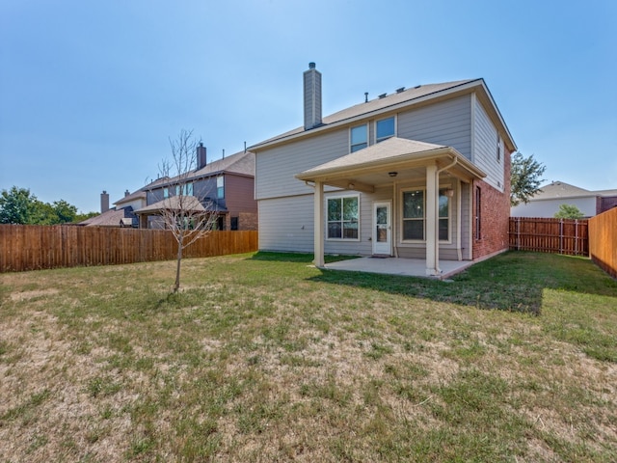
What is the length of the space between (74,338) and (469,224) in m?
9.41

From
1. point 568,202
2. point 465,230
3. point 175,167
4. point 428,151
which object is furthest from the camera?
point 568,202

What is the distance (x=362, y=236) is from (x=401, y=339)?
307 inches

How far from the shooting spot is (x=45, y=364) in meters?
2.71

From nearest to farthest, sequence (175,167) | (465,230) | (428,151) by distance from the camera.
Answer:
(428,151) → (175,167) → (465,230)

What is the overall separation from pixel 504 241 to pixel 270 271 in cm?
1180

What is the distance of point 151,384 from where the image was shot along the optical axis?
2.32m

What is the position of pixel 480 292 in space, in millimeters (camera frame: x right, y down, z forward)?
(3106, 1105, 5078)

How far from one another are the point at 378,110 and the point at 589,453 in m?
10.1

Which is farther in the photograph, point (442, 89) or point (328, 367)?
point (442, 89)

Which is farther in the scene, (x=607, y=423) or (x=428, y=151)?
(x=428, y=151)

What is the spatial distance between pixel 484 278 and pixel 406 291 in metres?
2.40

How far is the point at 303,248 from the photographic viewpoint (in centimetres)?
1280

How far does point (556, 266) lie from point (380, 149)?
6.35 m

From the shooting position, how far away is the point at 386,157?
6.67 m

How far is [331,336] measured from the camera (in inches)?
128

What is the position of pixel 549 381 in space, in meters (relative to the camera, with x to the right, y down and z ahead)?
(1.93, 1.20, 2.26)

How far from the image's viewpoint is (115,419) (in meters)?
1.92

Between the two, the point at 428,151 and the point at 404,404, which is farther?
the point at 428,151

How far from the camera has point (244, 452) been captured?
1.60 m

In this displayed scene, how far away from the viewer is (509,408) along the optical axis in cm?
193

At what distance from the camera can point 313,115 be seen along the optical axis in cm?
1266

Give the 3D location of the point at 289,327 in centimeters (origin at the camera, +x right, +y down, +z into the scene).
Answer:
(-24, 120, 353)
